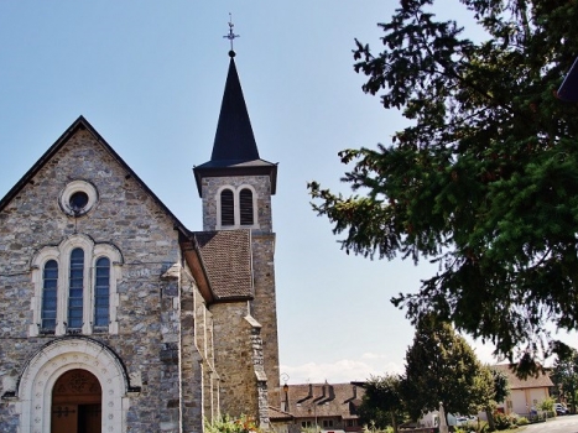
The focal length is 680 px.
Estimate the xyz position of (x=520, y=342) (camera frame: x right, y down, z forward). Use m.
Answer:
(3.44, 1.87, 10.30)

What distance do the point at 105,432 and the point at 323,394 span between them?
2098 inches

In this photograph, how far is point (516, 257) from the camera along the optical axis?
7028 millimetres

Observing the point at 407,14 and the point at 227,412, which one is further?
the point at 227,412

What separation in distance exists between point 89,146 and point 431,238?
15.2m

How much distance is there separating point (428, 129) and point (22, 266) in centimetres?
1427

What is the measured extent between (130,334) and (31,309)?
306 cm

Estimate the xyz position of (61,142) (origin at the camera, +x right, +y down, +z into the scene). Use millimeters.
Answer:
(-7235, -2338, 21524)

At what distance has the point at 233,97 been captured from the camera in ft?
145

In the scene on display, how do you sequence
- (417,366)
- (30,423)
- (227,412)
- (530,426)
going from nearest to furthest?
(30,423) → (227,412) → (417,366) → (530,426)

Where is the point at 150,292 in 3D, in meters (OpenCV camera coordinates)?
(-4.14, 2.27, 20.34)

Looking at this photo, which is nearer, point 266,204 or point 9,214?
point 9,214

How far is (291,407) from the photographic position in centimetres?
6590

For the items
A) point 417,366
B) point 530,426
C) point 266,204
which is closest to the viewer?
point 266,204

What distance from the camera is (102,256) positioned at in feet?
68.0

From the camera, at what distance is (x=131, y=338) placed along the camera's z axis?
19.9m

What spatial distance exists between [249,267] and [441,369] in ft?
74.0

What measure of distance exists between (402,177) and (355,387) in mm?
67089

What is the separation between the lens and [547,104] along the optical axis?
8.28m

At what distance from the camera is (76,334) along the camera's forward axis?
65.4 ft

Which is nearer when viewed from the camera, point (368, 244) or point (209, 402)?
point (368, 244)

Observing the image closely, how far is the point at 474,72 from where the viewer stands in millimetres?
10414

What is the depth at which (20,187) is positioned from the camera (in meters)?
21.1
